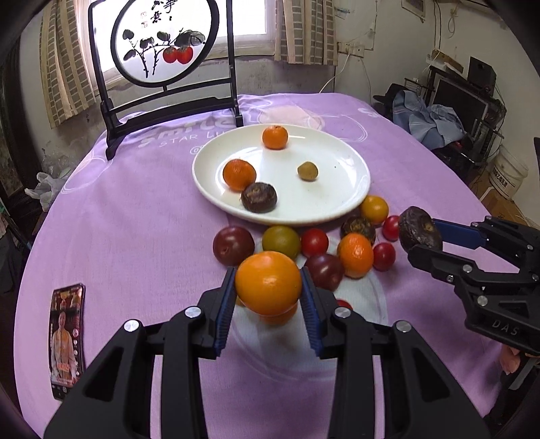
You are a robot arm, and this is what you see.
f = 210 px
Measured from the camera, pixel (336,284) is 17.2 cm away.
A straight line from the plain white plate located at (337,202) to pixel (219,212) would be 15.4 cm long.
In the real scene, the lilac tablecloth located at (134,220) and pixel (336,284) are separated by 26.7 cm, point to point.
